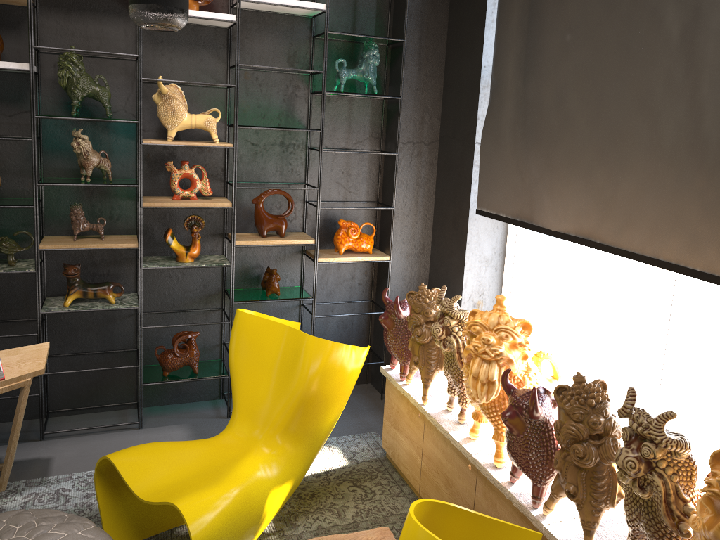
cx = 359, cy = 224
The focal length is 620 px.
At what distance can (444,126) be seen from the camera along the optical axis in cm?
394

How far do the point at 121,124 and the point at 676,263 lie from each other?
285 cm

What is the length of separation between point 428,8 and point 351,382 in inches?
91.8

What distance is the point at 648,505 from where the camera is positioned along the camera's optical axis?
167cm

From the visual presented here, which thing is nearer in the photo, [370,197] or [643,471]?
[643,471]

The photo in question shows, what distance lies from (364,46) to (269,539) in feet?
8.86

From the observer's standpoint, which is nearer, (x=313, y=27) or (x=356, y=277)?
(x=313, y=27)

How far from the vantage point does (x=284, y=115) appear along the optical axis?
379 cm

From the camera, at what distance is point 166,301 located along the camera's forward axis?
147 inches

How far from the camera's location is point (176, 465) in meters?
2.52

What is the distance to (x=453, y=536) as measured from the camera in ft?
5.26

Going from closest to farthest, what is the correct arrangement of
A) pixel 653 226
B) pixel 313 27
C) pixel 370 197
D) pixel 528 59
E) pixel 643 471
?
pixel 643 471, pixel 653 226, pixel 528 59, pixel 313 27, pixel 370 197

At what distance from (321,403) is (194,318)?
1.46m

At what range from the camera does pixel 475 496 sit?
97.3 inches

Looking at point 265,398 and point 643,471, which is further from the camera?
point 265,398

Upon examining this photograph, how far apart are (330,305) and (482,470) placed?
1929 millimetres

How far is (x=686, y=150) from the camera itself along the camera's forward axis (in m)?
2.25

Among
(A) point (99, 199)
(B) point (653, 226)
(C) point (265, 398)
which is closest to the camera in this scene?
(B) point (653, 226)

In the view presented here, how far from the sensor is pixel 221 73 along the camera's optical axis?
3618 mm

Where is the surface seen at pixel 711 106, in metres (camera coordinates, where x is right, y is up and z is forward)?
(1.22, 0.41, 2.17)

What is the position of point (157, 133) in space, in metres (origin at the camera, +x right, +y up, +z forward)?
(-1.15, 0.52, 3.55)

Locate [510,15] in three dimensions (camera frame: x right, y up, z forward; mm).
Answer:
(789, 1099, 3270)

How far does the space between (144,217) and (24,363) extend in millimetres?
1028
